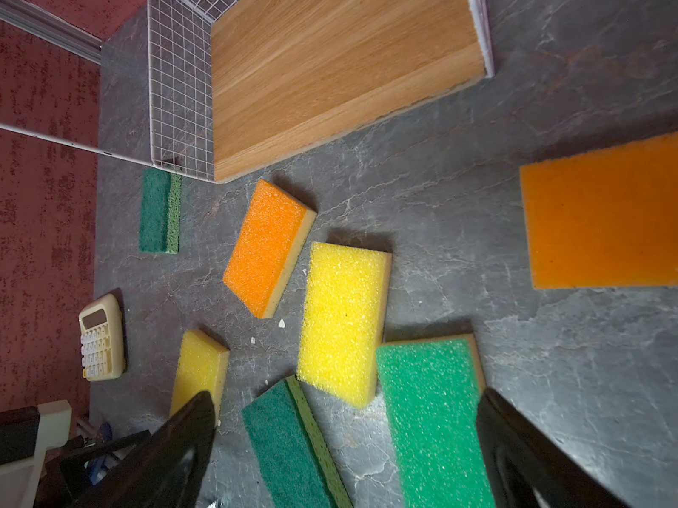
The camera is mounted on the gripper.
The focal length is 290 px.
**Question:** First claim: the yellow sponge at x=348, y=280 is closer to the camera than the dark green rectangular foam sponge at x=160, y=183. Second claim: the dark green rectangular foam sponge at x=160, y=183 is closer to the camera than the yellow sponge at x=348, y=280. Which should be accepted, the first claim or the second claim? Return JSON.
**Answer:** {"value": "the first claim"}

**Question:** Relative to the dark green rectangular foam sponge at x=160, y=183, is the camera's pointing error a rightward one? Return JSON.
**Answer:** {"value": "yes"}

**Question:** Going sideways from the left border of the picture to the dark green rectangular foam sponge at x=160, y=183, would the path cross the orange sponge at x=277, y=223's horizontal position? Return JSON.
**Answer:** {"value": "no"}

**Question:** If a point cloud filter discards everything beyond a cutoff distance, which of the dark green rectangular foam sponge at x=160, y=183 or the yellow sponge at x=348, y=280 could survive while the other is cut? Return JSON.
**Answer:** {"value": "the yellow sponge"}

